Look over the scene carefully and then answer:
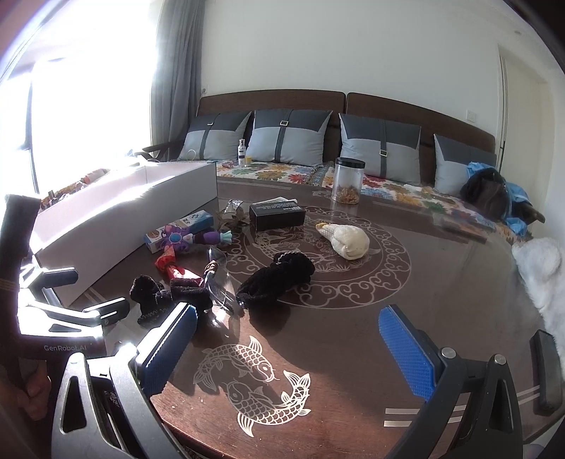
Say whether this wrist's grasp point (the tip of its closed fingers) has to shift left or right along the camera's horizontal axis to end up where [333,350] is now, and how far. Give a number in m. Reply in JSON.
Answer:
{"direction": "right", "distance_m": 0.048}

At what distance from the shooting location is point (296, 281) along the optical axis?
0.274 metres

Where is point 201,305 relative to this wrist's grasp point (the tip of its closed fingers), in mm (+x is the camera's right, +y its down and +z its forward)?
(-86, 26, 70)

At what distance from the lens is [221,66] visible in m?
1.448

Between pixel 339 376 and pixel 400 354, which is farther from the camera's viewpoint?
pixel 339 376

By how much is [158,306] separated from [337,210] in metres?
0.448

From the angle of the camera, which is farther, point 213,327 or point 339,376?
point 213,327

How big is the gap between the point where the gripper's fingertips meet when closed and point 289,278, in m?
0.122

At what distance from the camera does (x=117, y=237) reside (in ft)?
0.951

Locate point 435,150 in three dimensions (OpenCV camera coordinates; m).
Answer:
(1.049, -0.640, 1.160)

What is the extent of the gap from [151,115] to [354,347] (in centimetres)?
214.3

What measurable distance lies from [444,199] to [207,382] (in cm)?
136.0

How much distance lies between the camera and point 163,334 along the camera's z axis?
7.6 centimetres

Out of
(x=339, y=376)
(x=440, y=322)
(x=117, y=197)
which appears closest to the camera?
(x=339, y=376)

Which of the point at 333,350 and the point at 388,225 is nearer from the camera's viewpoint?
the point at 333,350

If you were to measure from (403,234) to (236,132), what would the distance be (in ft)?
4.841

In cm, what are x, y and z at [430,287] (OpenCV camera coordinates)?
(23.1, 7.2, 28.6)

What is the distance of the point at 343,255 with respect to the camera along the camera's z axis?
340 millimetres

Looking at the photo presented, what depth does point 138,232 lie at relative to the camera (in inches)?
13.27

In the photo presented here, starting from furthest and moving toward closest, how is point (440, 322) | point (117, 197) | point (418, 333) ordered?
point (117, 197), point (440, 322), point (418, 333)

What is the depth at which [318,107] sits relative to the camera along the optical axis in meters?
1.346

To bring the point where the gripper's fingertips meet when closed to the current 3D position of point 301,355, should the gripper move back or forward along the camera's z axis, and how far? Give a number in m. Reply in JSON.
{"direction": "forward", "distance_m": 0.069}

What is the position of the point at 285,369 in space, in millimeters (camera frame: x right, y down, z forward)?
(-1, 122, 184)

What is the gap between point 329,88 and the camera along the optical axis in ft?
4.323

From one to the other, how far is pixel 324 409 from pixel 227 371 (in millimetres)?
97

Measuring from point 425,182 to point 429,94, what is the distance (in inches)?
28.27

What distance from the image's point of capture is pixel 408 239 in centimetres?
41.9
